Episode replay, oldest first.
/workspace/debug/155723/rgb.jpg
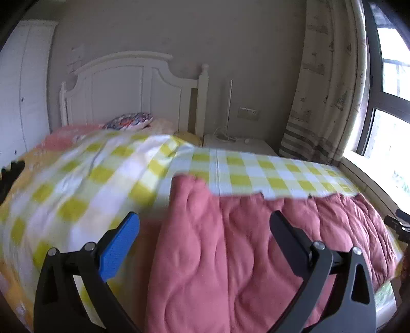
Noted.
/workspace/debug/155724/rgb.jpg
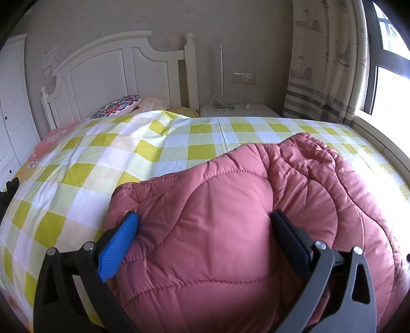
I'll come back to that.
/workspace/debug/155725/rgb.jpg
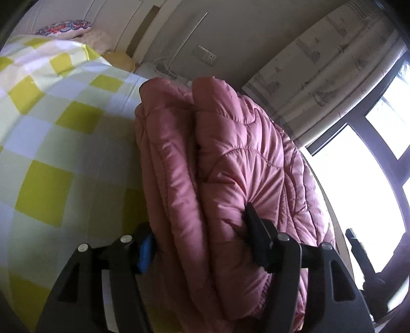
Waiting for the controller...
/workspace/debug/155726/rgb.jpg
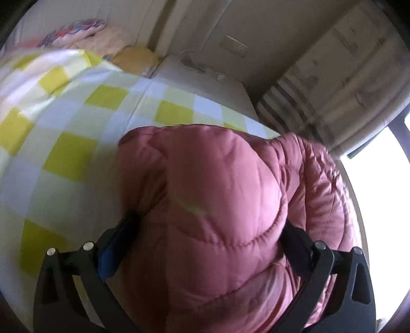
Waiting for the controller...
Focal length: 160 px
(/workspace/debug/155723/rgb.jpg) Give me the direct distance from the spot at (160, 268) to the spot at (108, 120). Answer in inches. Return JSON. {"value_in": 60.5}
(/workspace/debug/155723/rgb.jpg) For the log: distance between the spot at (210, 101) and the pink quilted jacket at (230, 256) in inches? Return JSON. {"value_in": 46.7}
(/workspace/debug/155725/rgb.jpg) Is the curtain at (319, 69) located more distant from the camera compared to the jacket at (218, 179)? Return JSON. {"value": true}
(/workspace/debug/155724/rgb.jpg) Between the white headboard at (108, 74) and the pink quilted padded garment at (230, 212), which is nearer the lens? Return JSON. {"value": "pink quilted padded garment"}
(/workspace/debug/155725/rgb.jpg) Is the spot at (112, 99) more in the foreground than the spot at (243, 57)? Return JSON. {"value": true}
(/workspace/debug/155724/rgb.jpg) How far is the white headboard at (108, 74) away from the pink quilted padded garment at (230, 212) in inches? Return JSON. {"value_in": 53.5}
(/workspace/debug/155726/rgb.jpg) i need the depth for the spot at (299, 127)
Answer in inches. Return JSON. {"value_in": 25.5}
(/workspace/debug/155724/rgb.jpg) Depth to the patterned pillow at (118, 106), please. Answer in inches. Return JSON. {"value_in": 31.8}
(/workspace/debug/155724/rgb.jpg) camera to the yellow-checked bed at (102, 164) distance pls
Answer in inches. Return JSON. {"value_in": 10.0}
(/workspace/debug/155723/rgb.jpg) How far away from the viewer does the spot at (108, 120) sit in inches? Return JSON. {"value_in": 49.5}
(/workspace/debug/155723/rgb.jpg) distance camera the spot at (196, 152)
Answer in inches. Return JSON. {"value_in": 23.2}
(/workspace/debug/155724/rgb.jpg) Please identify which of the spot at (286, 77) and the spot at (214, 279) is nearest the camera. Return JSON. {"value": "spot at (214, 279)"}
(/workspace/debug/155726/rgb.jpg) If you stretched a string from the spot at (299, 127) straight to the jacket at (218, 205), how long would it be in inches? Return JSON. {"value_in": 30.2}
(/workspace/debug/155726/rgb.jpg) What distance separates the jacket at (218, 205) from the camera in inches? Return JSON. {"value_in": 2.6}
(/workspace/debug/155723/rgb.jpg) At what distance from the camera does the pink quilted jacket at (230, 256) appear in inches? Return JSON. {"value_in": 7.3}
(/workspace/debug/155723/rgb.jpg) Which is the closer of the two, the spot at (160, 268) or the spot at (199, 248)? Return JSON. {"value": "spot at (160, 268)"}
